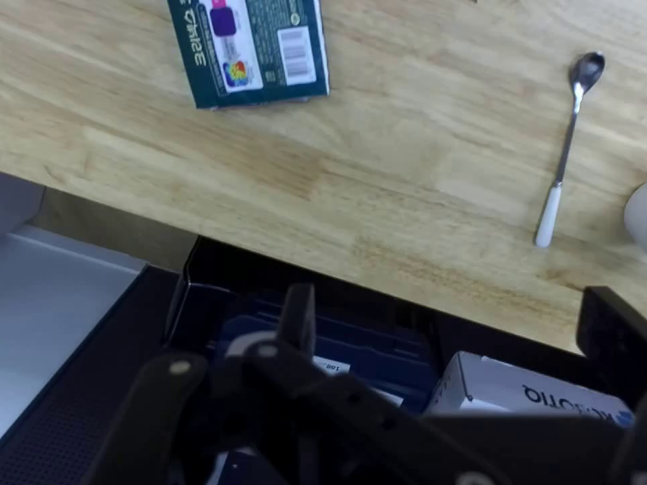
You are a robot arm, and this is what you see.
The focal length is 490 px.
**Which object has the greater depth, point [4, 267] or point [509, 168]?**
Point [4, 267]

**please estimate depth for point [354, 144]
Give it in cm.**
43.6 centimetres

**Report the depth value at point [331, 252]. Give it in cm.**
48.6 centimetres

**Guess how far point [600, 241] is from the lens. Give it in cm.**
45.6 centimetres

